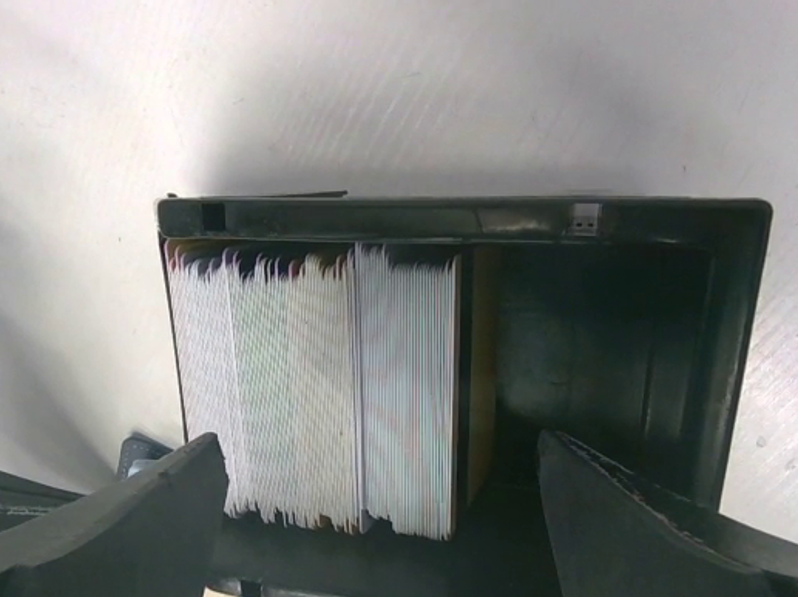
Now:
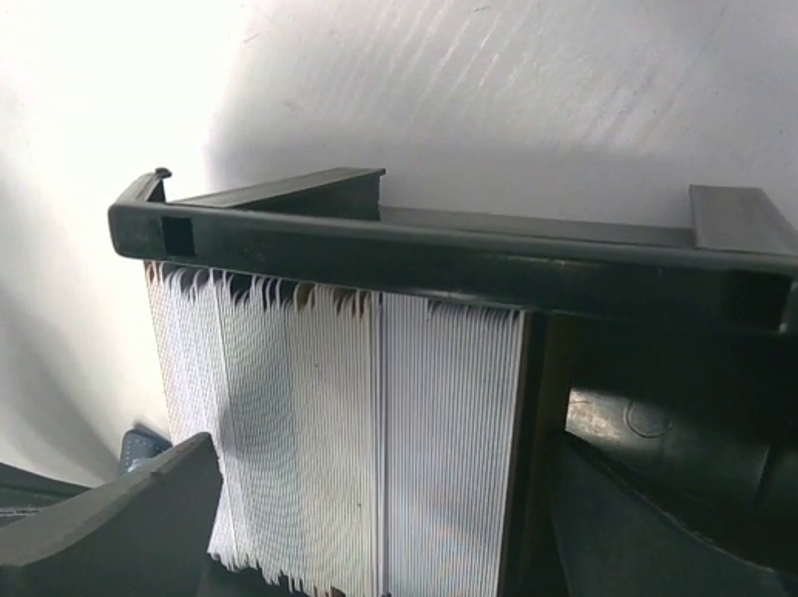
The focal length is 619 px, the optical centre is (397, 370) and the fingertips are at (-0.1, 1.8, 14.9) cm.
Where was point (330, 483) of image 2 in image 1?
[317, 420]
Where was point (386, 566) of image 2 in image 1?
[364, 487]
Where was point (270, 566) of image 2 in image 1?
[267, 506]
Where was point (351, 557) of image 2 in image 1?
[334, 484]
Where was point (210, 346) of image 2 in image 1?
[221, 321]
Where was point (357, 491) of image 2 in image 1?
[339, 423]
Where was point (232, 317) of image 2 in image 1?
[240, 293]
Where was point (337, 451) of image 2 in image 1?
[323, 391]
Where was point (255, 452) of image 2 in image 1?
[256, 405]
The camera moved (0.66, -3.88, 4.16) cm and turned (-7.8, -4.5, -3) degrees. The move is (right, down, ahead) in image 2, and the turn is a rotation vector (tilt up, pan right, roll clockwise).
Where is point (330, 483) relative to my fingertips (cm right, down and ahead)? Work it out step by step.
Same point in image 1: (317, 420)
Lens distortion: small
Corrected for the turn = (317, 420) rotated by (7.8, 4.5, 3) degrees = (366, 333)
Parallax in y = 333 - 483 = -150 px
Pixels from centre = 333 - 370 = -37 px
Depth = (focal length × move down - pixels from centre × move ahead) / parallax = (619 × (-3.88) - (-37) × 4.16) / (-150) = (-2401.72 - (-153.92)) / (-150) = -2247.8 / (-150) = 15.0 cm
Right of the camera = (x - centre x) × depth / focal length = (330 - 397) × 15.0 / 619 = -1.6 cm
Down from the camera = (y - centre y) × depth / focal length = (483 - 370) × 15.0 / 619 = 2.7 cm
Offset = (right, down, depth) - fingertips = (-1.6, 2.7, 15.0) - (-0.1, 1.8, 14.9) = (-1.5, 0.9, 0.1) cm
Is that point where the fingertips would close? yes
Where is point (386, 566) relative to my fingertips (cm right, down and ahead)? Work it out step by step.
Same point in image 1: (364, 487)
Lens distortion: small
Corrected for the turn = (364, 487) rotated by (7.8, 4.5, 3) degrees = (409, 401)
Parallax in y = 401 - 566 = -165 px
Pixels from centre = 401 - 370 = 31 px
Depth = (focal length × move down - pixels from centre × move ahead) / parallax = (619 × (-3.88) - 31 × 4.16) / (-165) = (-2401.72 - 128.96) / (-165) = -2530.68 / (-165) = 15.3 cm
Right of the camera = (x - centre x) × depth / focal length = (386 - 397) × 15.3 / 619 = -0.3 cm
Down from the camera = (y - centre y) × depth / focal length = (566 - 370) × 15.3 / 619 = 4.8 cm
Offset = (right, down, depth) - fingertips = (-0.3, 4.8, 15.3) - (-0.1, 1.8, 14.9) = (-0.2, 3.0, 0.4) cm
Is that point where the fingertips would close? no
